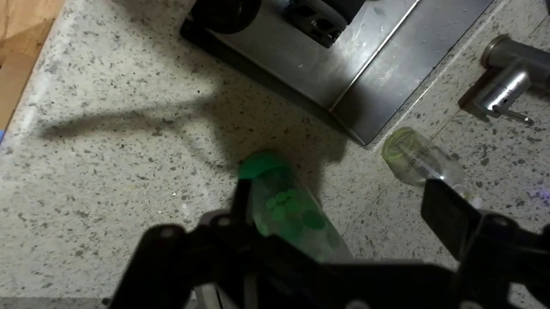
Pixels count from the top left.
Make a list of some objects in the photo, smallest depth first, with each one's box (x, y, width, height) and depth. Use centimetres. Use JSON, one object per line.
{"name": "metal faucet", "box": [471, 35, 79, 90], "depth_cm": 49.4}
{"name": "clear plastic bottle", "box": [382, 127, 99, 81], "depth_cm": 52.5}
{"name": "silver espresso machine", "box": [180, 0, 312, 145], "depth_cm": 63.5}

